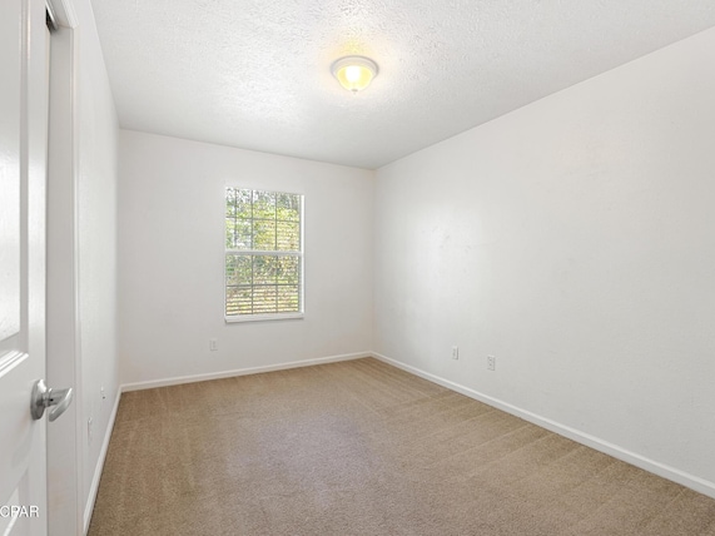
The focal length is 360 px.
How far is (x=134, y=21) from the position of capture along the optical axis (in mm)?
1993

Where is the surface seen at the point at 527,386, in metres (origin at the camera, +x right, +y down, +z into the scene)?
(1.38, 0.96, 2.97)

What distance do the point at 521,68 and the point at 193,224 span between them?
3289 mm

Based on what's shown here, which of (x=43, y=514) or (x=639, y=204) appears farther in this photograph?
(x=639, y=204)

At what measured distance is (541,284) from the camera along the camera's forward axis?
289cm

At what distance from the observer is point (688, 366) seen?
2.13m

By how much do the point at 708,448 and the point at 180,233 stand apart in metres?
4.38

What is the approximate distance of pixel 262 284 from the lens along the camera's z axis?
4275 mm

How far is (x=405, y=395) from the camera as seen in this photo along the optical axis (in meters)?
3.48

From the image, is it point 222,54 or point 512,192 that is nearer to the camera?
point 222,54

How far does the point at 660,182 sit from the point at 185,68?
3140 millimetres

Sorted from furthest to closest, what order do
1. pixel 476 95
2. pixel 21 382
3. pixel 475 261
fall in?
pixel 475 261, pixel 476 95, pixel 21 382

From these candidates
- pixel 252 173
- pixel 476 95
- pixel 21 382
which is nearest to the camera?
pixel 21 382

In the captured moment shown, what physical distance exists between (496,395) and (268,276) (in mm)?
2744

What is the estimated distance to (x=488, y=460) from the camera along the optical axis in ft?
7.70

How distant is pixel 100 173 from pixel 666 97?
3523mm

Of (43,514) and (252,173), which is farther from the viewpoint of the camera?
(252,173)

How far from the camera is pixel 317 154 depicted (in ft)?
14.1

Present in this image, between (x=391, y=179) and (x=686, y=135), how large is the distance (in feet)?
9.57

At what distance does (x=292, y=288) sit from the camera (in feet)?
14.7

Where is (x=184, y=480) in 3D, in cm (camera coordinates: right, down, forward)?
(-100, 123, 206)

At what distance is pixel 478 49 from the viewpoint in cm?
226

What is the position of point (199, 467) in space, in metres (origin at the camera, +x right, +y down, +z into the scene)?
(-0.97, 1.23, 2.20)
